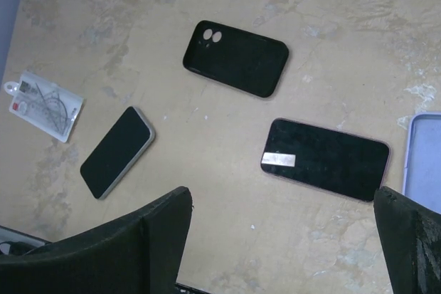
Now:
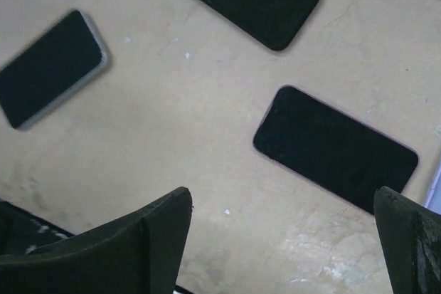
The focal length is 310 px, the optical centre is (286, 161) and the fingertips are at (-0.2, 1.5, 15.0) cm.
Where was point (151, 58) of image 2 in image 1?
[182, 125]
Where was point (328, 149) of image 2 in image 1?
[318, 157]
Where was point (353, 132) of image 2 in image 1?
[334, 139]
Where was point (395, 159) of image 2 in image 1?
[371, 152]
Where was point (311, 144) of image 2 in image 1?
[304, 157]
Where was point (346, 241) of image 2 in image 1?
[350, 230]
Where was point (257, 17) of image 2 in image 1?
[248, 78]
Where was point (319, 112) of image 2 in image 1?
[305, 131]
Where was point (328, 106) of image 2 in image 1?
[311, 125]
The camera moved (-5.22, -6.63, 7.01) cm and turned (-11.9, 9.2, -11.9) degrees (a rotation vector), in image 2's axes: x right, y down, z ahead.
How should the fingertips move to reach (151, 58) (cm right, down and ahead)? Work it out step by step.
Same point in image 1: (182, 125)
Lens distortion: small
With the camera's turn undone = (182, 125) rotated by (11.9, -9.2, 11.9) degrees = (134, 23)
Parallax in y = 23 - 58 = -35 px
Pixels from centre = 23 - 161 = -138 px
Depth = (focal length · move down - pixels from centre · move ahead) / parallax = (310 · (-6.63) - (-138) · 7.01) / (-35) = (-2055.3 - (-967.38)) / (-35) = -1087.92 / (-35) = 31.1 cm
Right of the camera ≈ -13.6 cm
Down from the camera ≈ -10.5 cm
From the fingertips = (right, down, depth) - fingertips = (-13.6, -10.5, 31.1) - (-0.2, 1.5, 15.0) = (-13.4, -12.0, 16.1) cm
Between the fingers? no
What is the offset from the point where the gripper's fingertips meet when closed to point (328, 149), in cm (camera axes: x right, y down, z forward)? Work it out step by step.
Same point in image 1: (318, 157)
Lens distortion: small
With the camera's turn undone = (318, 157) rotated by (11.9, -9.2, 11.9) degrees = (275, 94)
Parallax in y = 94 - 149 = -55 px
Pixels from centre = 94 - 161 = -67 px
Depth = (focal length · move down - pixels from centre · move ahead) / parallax = (310 · (-6.63) - (-67) · 7.01) / (-55) = (-2055.3 - (-469.67)) / (-55) = -1585.63 / (-55) = 28.8 cm
Right of the camera = (x - centre x) · depth / focal length = (328 - 286) · 28.8 / 310 = 3.9 cm
Down from the camera = (y - centre y) · depth / focal length = (149 - 161) · 28.8 / 310 = -1.1 cm
From the fingertips = (right, down, depth) - fingertips = (3.9, -1.1, 28.8) - (-0.2, 1.5, 15.0) = (4.1, -2.6, 13.8) cm
Between the fingers? no
